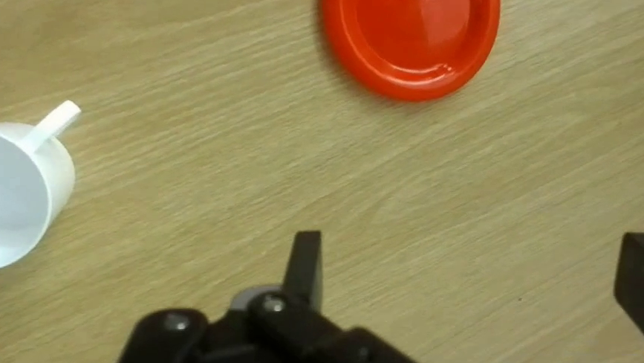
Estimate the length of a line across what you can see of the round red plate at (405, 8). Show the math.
Physical size ≈ 12.8 cm
Edges: (322, 8), (499, 8)
Size in pixels = 499 - 322 = 177 px
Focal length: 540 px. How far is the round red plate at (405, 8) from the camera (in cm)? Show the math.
Depth = focal length * physical size / size in pixels = 540 * 12.8 / 177 = 39.1 cm
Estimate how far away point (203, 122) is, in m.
0.35
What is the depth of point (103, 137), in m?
0.34
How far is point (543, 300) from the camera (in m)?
0.47
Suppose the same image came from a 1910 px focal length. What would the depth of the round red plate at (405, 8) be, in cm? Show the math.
Depth = focal length * physical size / size in pixels = 1910 * 12.8 / 177 = 138.1 cm
